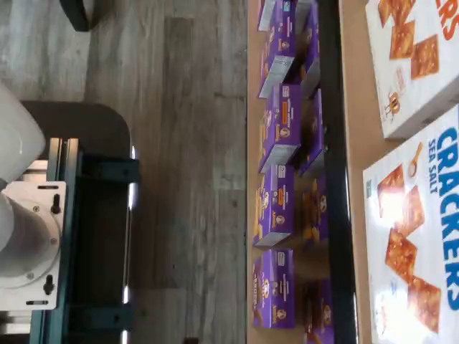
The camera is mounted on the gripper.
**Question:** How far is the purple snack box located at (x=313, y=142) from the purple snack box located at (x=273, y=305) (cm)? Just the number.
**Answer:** 36.1

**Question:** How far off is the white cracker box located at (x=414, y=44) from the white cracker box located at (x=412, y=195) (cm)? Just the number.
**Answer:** 12.5

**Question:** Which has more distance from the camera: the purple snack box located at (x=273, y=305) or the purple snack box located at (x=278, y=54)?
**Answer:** purple snack box located at (x=278, y=54)

